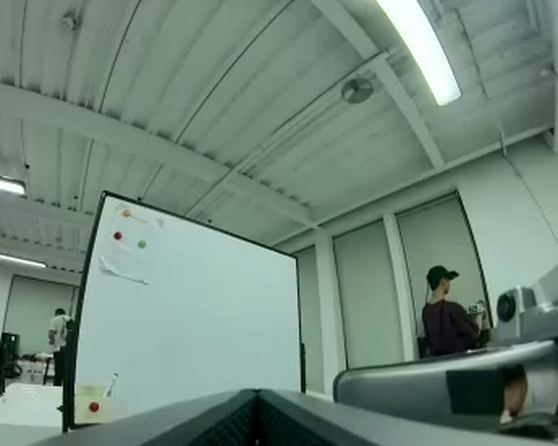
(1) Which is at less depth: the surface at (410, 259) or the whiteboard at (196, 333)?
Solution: The whiteboard at (196, 333), it seems.
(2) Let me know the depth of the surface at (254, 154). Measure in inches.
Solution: 78.8 inches.
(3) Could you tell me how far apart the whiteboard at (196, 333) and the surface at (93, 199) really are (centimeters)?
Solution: Estimated: 269.0 centimeters.
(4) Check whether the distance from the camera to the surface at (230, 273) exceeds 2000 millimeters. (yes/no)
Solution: no
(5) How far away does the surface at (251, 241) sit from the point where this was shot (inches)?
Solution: About 52.2 inches.
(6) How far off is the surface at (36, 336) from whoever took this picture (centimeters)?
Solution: I'd say 288.6 centimeters.
